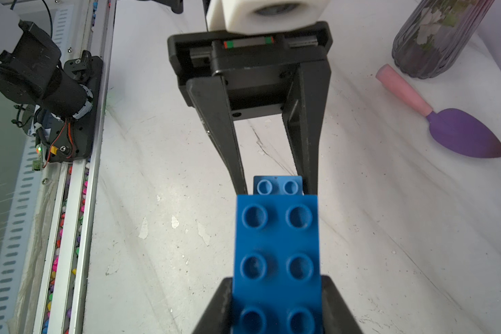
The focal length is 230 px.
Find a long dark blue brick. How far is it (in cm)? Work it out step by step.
Pixel: (277, 263)
Opposite edges: (233, 272), (319, 272)
Size in pixels = 319 − 233 = 86 px
Physical size ≈ 2.9 cm
Depth = focal length × physical size ÷ size in pixels = 230 × 2.9 ÷ 86 = 7.8 cm
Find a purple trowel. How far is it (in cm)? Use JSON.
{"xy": [459, 132], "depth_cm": 35.8}
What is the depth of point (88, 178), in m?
0.381
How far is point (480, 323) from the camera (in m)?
0.286
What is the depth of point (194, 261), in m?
0.325
